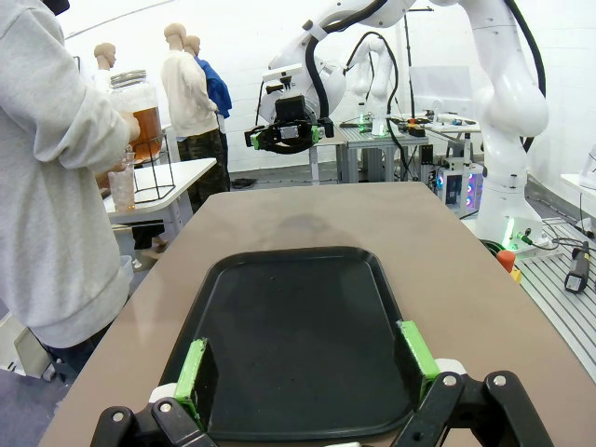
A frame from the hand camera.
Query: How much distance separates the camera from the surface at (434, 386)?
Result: 10.1 centimeters
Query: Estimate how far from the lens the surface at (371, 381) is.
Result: 31.6 centimeters
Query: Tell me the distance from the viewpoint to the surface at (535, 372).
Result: 27.9 centimeters
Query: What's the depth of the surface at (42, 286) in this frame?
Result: 44.0 centimeters
